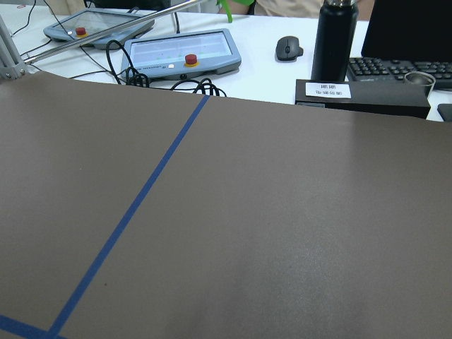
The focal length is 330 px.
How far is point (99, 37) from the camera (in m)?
0.92
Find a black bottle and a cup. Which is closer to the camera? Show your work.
Black bottle: at (337, 17), depth ≈ 58.9 cm
Cup: at (417, 78), depth ≈ 66.0 cm
Comparison: 58.9 < 66.0
Answer: black bottle
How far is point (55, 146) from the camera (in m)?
0.47
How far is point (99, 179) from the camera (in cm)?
41.6
